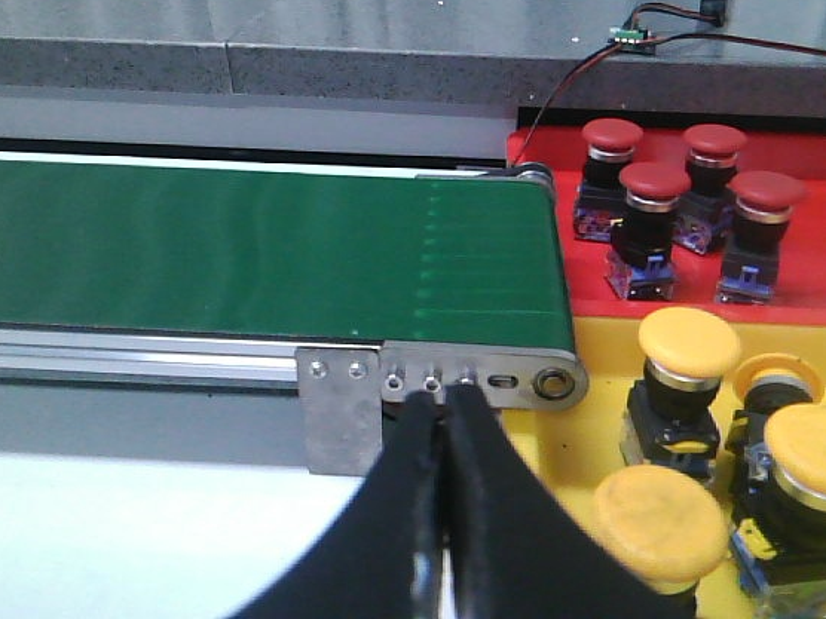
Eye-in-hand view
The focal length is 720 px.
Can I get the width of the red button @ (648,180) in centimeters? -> Edge to edge, the red button @ (648,180) spans 3.6 cm.
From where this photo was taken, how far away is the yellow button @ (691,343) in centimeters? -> Looking through the camera, the yellow button @ (691,343) is about 27.3 cm away.
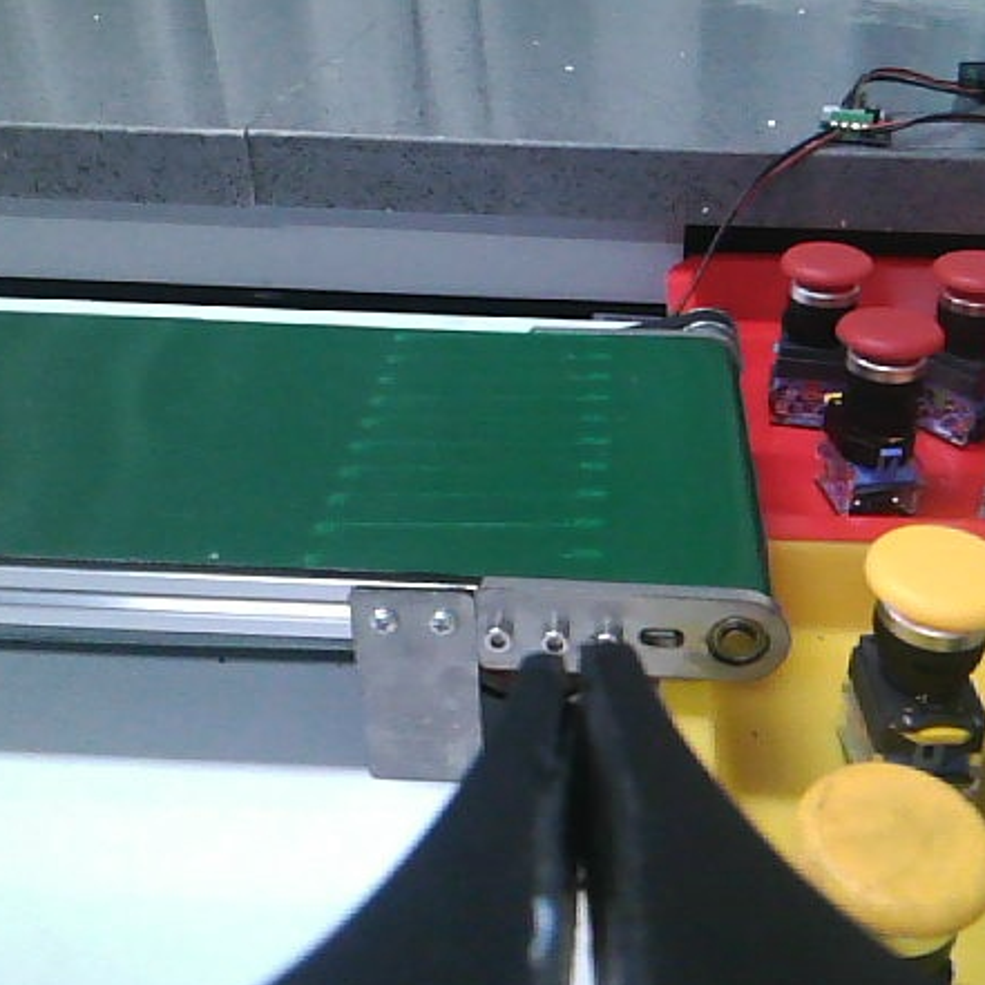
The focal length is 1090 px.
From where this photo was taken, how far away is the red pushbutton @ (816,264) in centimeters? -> Looking through the camera, the red pushbutton @ (816,264) is about 45.3 cm away.
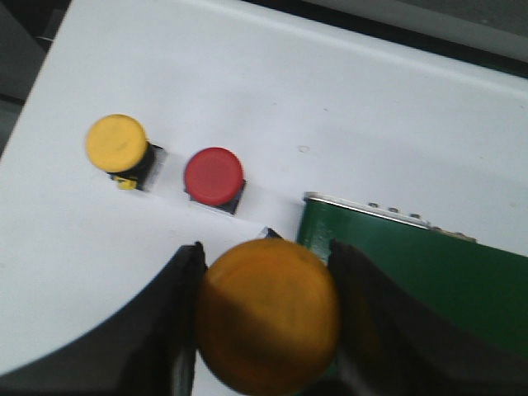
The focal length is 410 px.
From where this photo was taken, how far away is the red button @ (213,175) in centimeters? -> Looking through the camera, the red button @ (213,175) is about 25.8 cm away.
